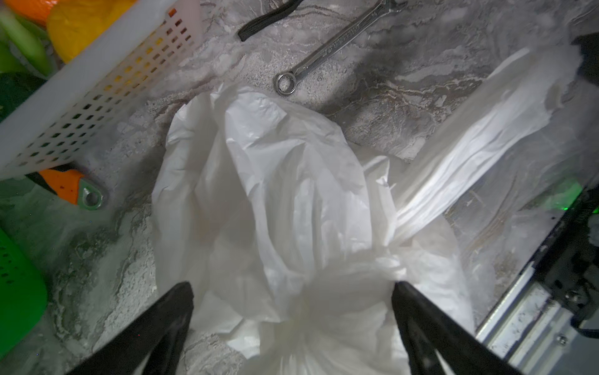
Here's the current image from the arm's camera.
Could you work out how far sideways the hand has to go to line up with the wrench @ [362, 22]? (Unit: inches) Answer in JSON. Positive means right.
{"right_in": 3.2}
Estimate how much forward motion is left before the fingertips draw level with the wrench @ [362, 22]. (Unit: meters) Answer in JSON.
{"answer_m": 0.220}
